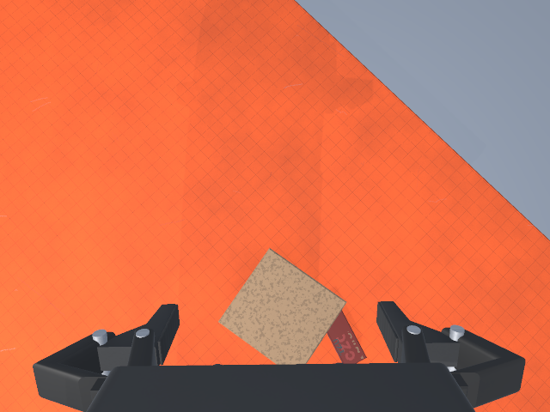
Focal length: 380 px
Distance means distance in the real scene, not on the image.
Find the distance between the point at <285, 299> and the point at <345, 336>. 15 cm.
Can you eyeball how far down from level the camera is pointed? 82 deg.
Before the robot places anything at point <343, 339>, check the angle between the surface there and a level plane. 0 deg.
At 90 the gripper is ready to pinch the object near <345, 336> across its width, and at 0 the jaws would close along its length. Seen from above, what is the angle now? 63 deg.
